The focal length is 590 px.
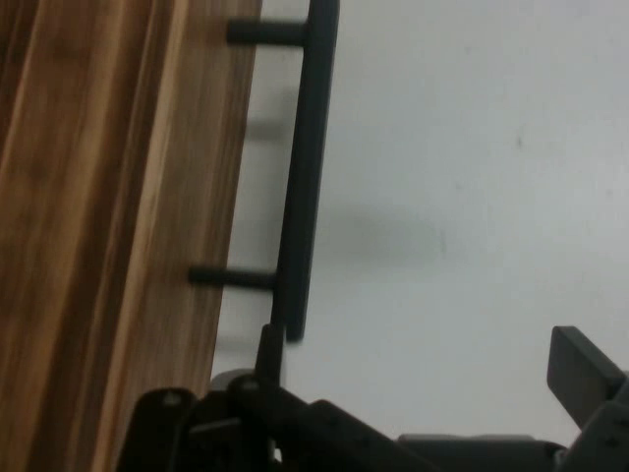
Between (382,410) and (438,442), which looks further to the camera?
(382,410)

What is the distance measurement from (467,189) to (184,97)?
0.175m

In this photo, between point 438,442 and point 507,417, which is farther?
point 507,417

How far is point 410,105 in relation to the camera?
36.4cm

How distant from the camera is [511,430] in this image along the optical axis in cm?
32.1

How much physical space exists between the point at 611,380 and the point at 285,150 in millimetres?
268

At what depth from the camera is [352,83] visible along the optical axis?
374mm

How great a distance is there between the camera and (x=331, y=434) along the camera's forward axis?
0.338 ft

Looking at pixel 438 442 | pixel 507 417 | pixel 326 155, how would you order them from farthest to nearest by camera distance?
pixel 326 155, pixel 507 417, pixel 438 442

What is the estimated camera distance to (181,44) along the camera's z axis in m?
0.243

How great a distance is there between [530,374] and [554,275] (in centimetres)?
5.5

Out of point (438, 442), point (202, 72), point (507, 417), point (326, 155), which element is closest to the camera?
point (438, 442)

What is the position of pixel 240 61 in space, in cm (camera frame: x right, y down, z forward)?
(-4.4, -10.2, 34.8)

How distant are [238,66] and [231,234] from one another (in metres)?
0.100

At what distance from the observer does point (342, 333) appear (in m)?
0.344

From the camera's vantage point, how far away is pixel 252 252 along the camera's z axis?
1.186ft

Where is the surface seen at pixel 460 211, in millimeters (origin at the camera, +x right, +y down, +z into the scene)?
(84, -14, 345)

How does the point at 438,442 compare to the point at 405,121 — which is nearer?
the point at 438,442

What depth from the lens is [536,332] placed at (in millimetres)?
326

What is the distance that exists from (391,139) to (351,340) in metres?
0.124

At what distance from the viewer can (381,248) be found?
0.349 meters

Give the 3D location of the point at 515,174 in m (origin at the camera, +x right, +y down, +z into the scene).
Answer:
(0.115, -0.035, 0.344)

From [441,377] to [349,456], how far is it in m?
0.246
